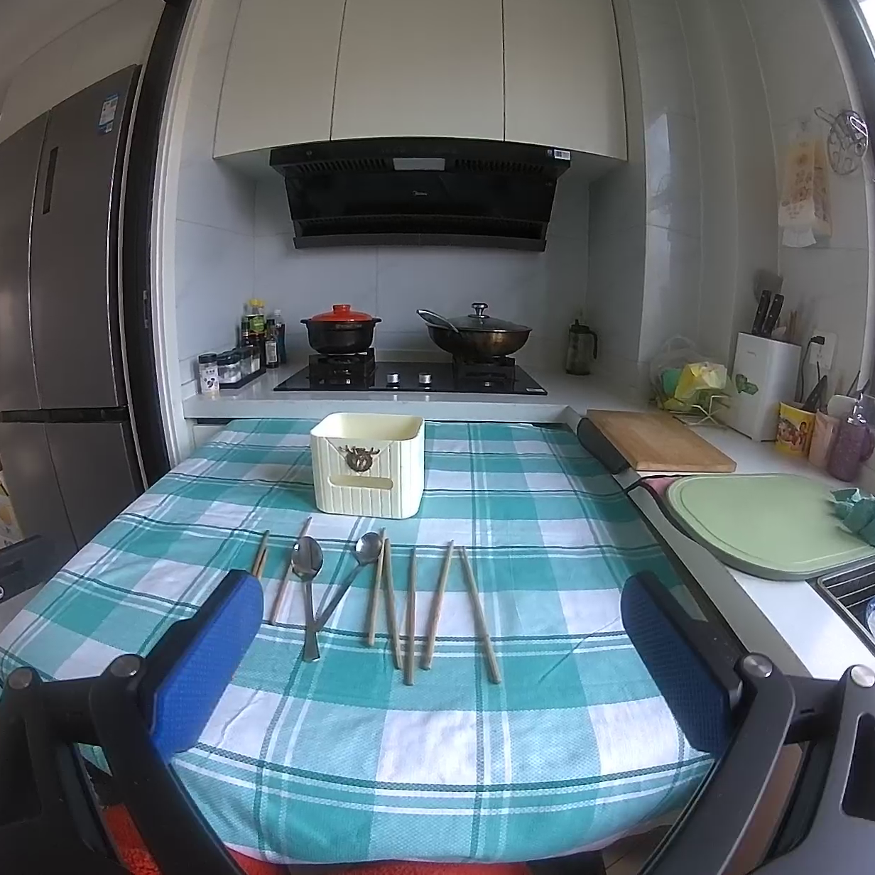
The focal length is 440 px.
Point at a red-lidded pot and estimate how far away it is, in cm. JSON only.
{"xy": [343, 331], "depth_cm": 125.0}
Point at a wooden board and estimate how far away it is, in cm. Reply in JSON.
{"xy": [651, 440], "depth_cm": 77.6}
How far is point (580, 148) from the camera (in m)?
1.03
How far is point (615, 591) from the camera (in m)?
0.48
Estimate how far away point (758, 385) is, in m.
0.84
